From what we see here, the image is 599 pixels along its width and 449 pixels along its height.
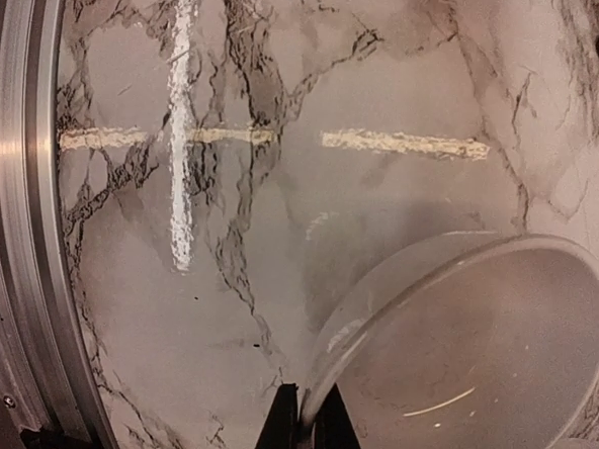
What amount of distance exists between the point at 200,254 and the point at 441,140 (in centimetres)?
10.4

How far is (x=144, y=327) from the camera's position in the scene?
14.1 centimetres

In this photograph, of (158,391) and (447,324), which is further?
(158,391)

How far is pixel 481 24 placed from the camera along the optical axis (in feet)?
0.37

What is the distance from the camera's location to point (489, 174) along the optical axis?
0.13m

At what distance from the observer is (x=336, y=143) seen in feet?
0.41

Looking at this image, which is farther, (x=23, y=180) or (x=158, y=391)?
(x=158, y=391)

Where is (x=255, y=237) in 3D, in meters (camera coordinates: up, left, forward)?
(-0.005, 0.017, 0.131)

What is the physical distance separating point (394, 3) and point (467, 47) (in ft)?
0.11

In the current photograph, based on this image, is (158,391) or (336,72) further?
(158,391)

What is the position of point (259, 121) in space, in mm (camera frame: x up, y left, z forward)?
(37, 14, 122)

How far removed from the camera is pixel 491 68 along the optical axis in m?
0.12

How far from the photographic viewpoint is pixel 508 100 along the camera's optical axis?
120 millimetres

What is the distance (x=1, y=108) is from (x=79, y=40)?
54 millimetres

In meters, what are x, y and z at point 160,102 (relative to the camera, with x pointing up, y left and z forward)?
(0.046, 0.053, 0.119)

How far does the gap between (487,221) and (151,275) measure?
0.14 metres

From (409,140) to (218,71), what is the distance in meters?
0.07

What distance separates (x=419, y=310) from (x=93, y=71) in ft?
0.53

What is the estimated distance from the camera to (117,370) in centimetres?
14.7

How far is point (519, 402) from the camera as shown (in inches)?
4.48

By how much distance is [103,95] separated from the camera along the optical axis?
118mm
